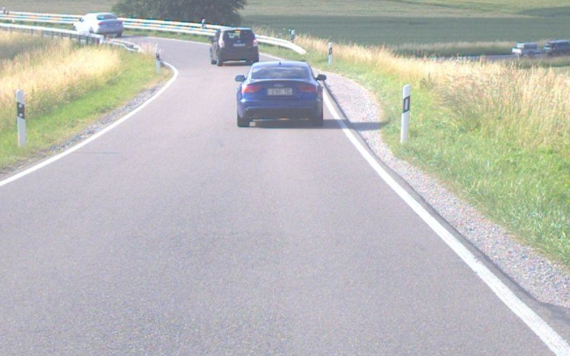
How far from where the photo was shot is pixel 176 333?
12643mm

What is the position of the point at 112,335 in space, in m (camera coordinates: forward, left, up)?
(12.66, 0.96, -0.87)

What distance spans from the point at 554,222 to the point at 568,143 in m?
13.1

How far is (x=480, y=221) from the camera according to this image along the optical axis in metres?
22.3

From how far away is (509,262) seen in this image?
1796cm

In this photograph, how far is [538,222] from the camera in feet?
67.7

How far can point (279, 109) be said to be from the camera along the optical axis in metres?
46.0

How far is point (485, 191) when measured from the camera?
84.9 ft

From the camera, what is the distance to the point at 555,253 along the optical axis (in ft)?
60.3

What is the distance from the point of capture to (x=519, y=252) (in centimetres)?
1885

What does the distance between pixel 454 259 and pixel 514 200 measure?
254 inches

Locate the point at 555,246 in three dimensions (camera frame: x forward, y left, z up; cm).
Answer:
(1884, -225, -57)

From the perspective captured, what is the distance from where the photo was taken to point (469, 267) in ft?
54.9

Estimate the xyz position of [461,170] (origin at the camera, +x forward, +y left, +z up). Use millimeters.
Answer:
(30098, -2358, 99)
